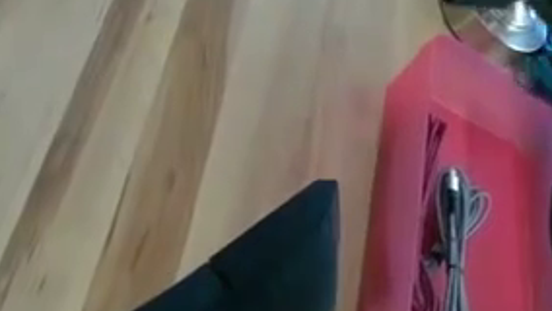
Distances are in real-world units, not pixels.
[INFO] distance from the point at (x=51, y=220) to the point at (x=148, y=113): 3 inches
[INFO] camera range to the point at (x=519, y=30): 24 inches
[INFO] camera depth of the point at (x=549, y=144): 22 inches
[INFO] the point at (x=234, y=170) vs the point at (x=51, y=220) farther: the point at (x=234, y=170)
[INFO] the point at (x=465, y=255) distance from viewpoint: 19 inches
